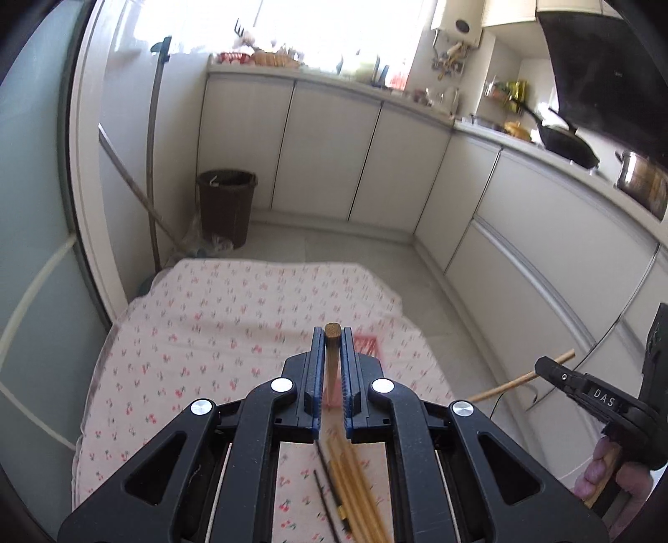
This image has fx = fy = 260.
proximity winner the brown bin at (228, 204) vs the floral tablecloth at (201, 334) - the floral tablecloth
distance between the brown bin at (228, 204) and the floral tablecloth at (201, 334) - 642 mm
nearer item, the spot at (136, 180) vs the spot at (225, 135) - the spot at (136, 180)
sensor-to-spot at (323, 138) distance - 1052 mm
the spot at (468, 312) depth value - 978 mm
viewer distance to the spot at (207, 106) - 860 mm
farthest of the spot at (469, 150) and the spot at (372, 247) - the spot at (372, 247)
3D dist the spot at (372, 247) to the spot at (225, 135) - 928 mm
